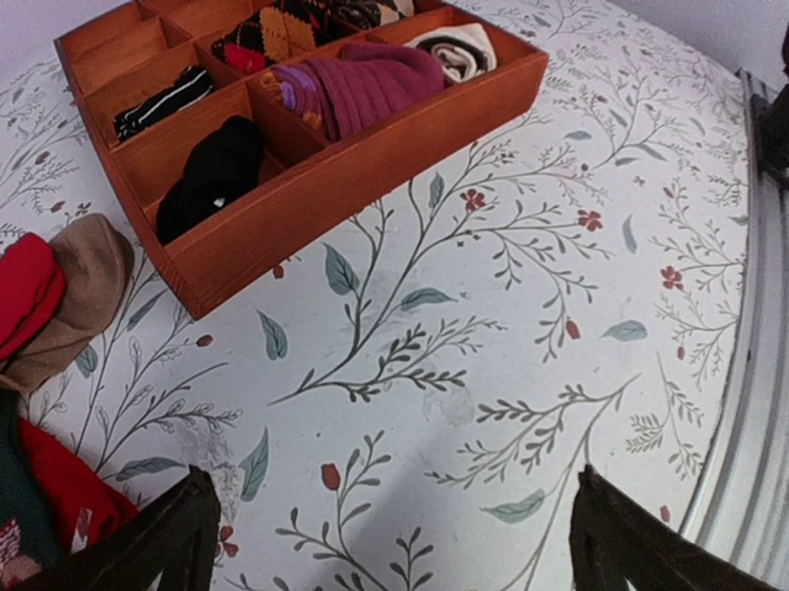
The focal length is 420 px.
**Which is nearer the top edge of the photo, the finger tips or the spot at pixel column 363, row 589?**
the finger tips

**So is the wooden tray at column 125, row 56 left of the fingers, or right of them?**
left

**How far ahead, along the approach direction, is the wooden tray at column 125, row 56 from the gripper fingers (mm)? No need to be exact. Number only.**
258

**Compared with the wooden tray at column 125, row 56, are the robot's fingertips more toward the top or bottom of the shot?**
bottom

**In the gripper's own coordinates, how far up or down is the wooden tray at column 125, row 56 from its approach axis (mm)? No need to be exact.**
up: 149

